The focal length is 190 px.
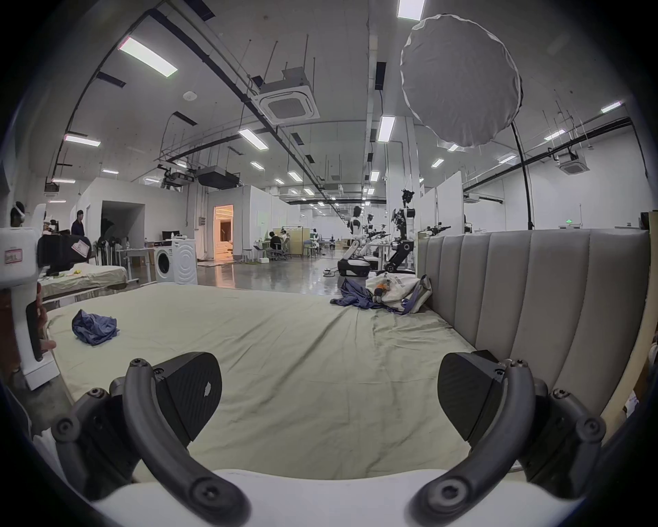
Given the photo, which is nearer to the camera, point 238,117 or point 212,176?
point 238,117

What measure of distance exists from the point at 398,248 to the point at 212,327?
8.142ft

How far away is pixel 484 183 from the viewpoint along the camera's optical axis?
6.29 meters

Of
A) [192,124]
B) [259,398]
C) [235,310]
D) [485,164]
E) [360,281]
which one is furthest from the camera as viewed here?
[485,164]

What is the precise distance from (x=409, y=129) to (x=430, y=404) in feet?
24.64

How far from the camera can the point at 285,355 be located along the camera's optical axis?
19.47 inches

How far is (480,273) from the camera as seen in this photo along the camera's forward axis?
0.47 meters

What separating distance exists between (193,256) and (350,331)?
3.34 metres

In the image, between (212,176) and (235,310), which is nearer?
(235,310)

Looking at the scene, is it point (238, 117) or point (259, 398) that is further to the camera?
point (238, 117)

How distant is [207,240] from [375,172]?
7.20 meters

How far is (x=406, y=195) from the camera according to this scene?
252.8 cm

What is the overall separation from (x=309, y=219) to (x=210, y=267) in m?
4.20

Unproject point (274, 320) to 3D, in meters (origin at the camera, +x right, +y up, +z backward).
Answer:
(-0.217, -0.228, -0.739)

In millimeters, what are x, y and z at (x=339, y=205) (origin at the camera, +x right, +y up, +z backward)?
(420, 2358, -7583)

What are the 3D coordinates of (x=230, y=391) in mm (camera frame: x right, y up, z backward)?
(-210, -273, -326)

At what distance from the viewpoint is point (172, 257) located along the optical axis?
7.994 feet

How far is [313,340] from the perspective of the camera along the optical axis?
59.6 centimetres

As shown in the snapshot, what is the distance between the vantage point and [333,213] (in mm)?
7631

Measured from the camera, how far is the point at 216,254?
22.434ft

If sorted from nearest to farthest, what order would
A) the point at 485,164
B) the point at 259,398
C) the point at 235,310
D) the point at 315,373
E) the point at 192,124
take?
the point at 259,398
the point at 315,373
the point at 235,310
the point at 192,124
the point at 485,164

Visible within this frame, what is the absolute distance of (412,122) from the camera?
17.268 ft

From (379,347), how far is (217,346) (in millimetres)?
498
